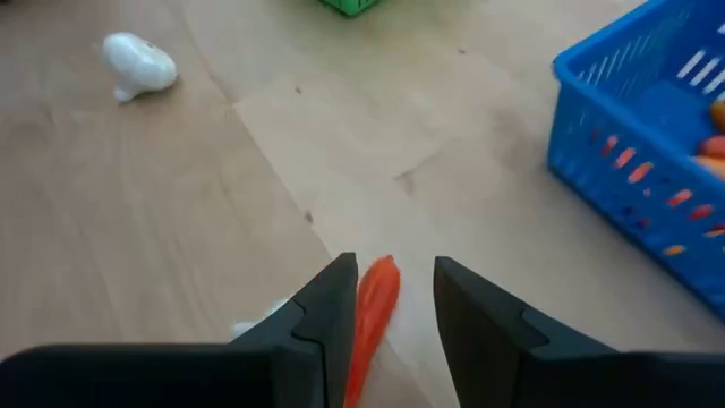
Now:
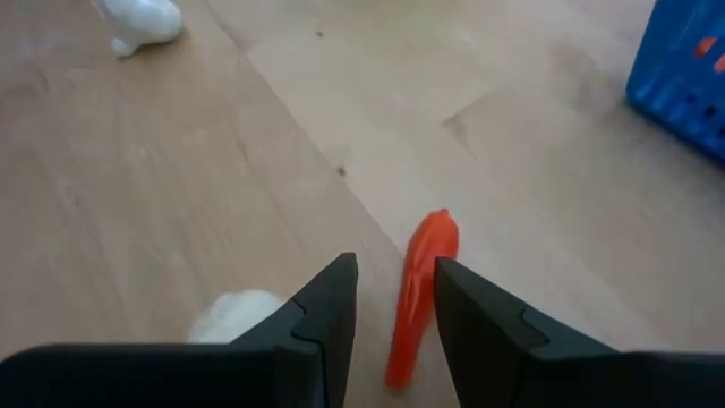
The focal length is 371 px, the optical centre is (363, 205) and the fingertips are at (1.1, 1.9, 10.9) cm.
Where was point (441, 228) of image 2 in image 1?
[386, 272]
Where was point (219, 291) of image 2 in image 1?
[202, 319]
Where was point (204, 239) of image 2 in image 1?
[190, 274]
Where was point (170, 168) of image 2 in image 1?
[161, 208]
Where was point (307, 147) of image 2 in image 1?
[281, 194]
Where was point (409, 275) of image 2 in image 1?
[360, 313]
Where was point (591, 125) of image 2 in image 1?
[518, 183]
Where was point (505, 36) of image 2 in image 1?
[453, 99]
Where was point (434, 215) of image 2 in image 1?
[381, 261]
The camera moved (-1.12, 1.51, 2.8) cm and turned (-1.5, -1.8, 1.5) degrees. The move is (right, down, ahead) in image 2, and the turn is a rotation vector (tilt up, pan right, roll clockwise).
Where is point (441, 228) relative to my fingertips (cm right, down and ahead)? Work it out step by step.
Match in image 1: (386, 272)
Lens distortion: small
Corrected for the turn = (386, 272) rotated by (1.5, 1.8, -1.5) degrees = (399, 261)
Parallax in x = 399 - 441 = -42 px
Pixels from centre = 399 - 363 = 36 px
Depth = (focal length × move right - pixels from centre × move ahead) / parallax = (371 × (-1.12) - 36 × 2.8) / (-42) = (-415.52 - 100.8) / (-42) = -516.32 / (-42) = 12.3 cm
Right of the camera = (x - centre x) × depth / focal length = (441 - 363) × 12.3 / 371 = 2.6 cm
Down from the camera = (y - centre y) × depth / focal length = (228 - 205) × 12.3 / 371 = 0.8 cm
From the fingertips = (right, down, depth) - fingertips = (2.6, 0.8, 12.3) - (1.1, 1.9, 10.9) = (1.5, -1.1, 1.4) cm
Would closing now pinch that exact spot? no
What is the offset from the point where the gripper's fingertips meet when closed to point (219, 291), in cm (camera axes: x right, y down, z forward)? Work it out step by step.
Match in image 1: (202, 319)
Lens distortion: small
Corrected for the turn = (202, 319) rotated by (1.5, 1.8, -1.5) degrees = (220, 311)
Parallax in y = 311 - 291 = 20 px
Pixels from centre = 311 - 205 = 106 px
Depth = (focal length × move down - pixels from centre × move ahead) / parallax = (371 × 1.51 - 106 × 2.8) / 20 = (560.21 - 296.8) / 20 = 263.41 / 20 = 13.2 cm
Right of the camera = (x - centre x) × depth / focal length = (219 - 363) × 13.2 / 371 = -5.1 cm
Down from the camera = (y - centre y) × depth / focal length = (291 - 205) × 13.2 / 371 = 3.1 cm
From the fingertips = (right, down, depth) - fingertips = (-5.1, 3.1, 13.2) - (1.1, 1.9, 10.9) = (-6.2, 1.2, 2.3) cm
Would closing now pinch that exact spot? no
